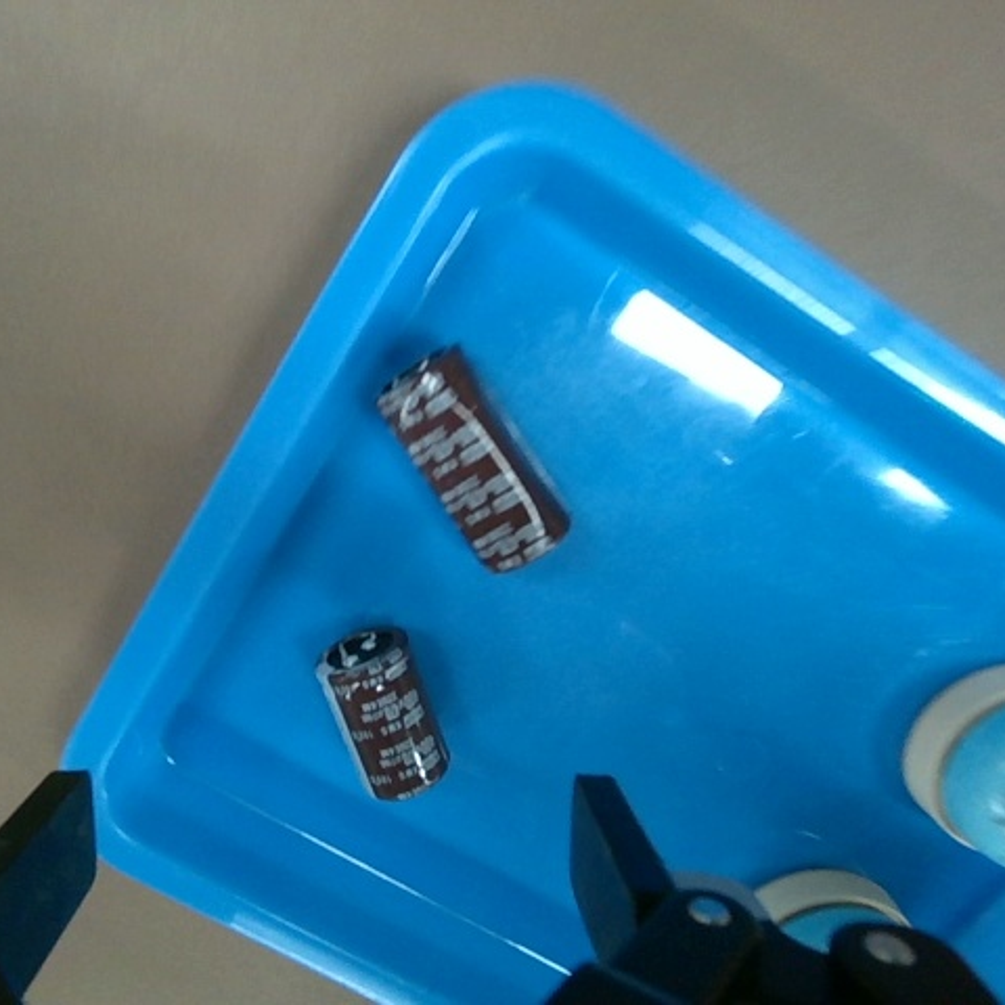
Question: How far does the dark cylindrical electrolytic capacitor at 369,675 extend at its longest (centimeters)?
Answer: 5.2 centimeters

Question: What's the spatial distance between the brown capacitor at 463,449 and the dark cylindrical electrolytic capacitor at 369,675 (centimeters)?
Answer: 7.3 centimeters

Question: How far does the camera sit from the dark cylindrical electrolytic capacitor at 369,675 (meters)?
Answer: 0.238 meters

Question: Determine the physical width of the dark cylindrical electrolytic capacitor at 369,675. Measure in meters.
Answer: 0.026 meters

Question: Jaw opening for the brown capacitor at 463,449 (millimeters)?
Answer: 25 millimeters

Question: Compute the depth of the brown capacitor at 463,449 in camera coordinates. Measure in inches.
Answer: 8.5 inches

